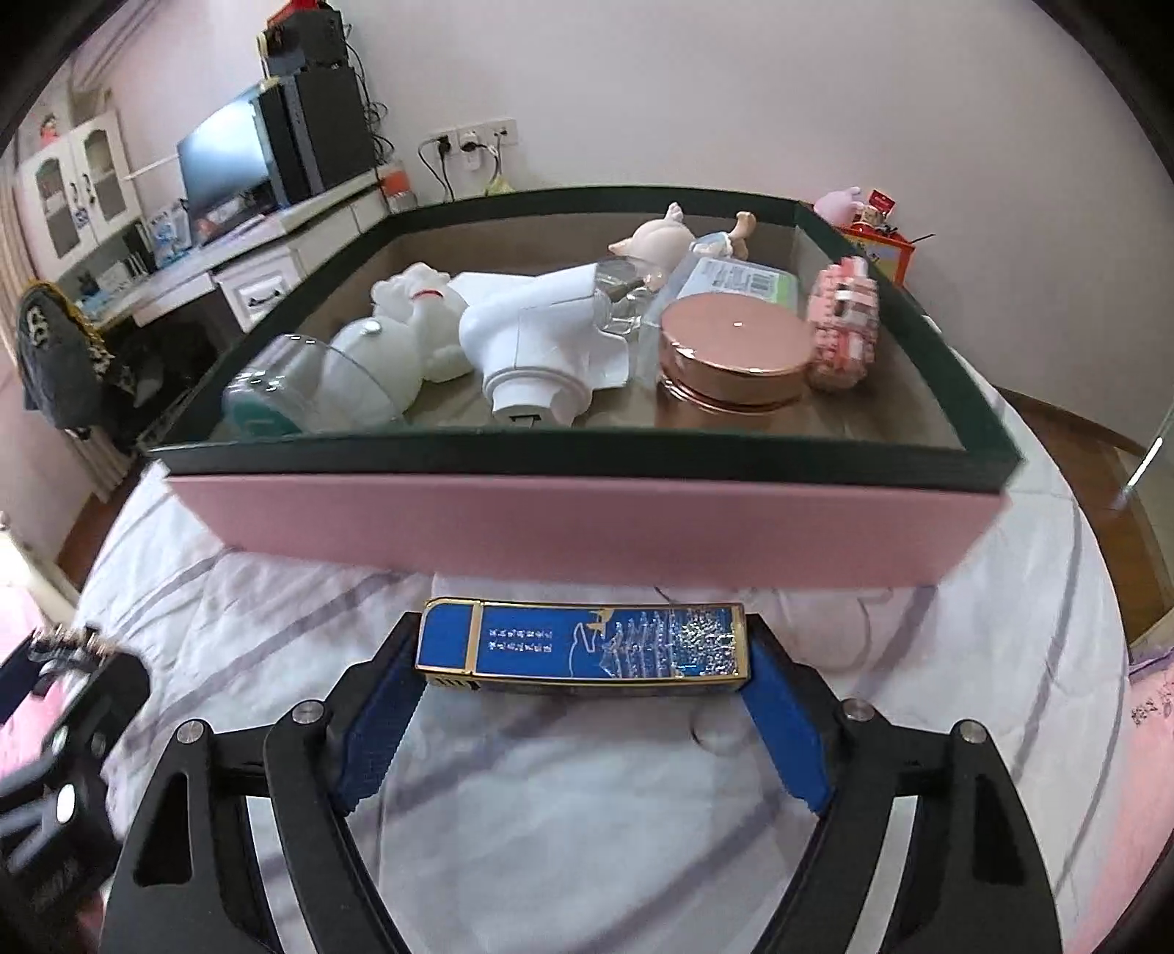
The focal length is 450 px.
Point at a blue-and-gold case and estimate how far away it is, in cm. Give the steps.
Position in the image: (475, 643)
Edge pixels: (582, 693), (584, 605)
Size in the image = sqrt((584 - 582)^2 + (693 - 605)^2) = 88 px
Actual size: about 2.0 cm
Depth = focal length * actual size / size in the image = 450 * 2.0 / 88 = 10.2 cm
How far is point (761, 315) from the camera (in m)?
0.116
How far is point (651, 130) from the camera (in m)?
0.869
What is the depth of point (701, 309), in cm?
11.9
